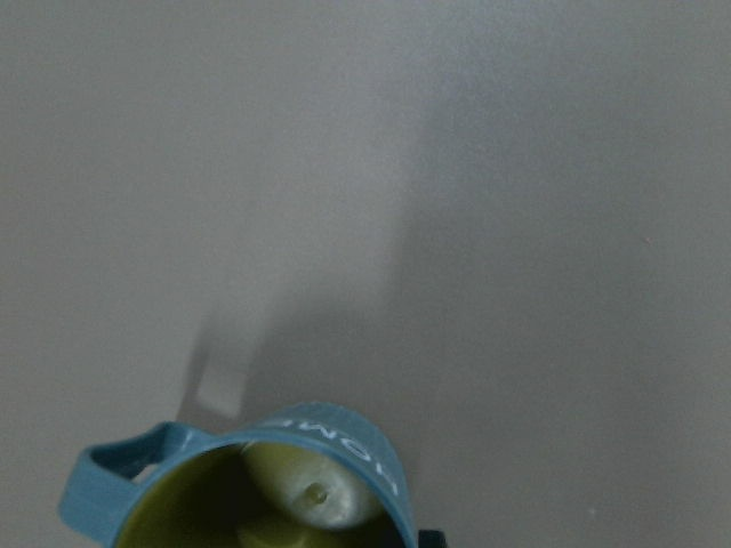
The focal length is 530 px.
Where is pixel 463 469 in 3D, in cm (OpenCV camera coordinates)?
(4.1, 8.4, 22.5)

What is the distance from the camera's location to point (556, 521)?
0.725 ft

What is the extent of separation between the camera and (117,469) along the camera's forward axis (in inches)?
6.11

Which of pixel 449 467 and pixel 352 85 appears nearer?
pixel 449 467

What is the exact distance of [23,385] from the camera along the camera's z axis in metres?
0.23

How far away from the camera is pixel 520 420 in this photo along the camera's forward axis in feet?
0.75

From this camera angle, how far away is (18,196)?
0.25 m

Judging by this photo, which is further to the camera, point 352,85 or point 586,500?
point 352,85

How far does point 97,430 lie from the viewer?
0.759 feet

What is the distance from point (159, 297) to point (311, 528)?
0.392 feet

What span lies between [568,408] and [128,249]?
209mm

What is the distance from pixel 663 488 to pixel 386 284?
145 mm

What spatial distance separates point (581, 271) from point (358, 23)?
158 millimetres

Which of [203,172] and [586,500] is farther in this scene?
[203,172]

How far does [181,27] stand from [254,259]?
0.12 m

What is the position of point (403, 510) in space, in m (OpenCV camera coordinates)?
(0.011, 0.073, 0.161)

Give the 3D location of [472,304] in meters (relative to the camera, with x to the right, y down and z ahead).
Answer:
(0.047, 0.014, 0.236)

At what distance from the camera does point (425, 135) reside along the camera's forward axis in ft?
0.81

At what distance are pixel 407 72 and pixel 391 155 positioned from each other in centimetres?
4.2

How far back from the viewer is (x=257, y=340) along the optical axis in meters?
0.24

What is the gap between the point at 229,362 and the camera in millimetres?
235
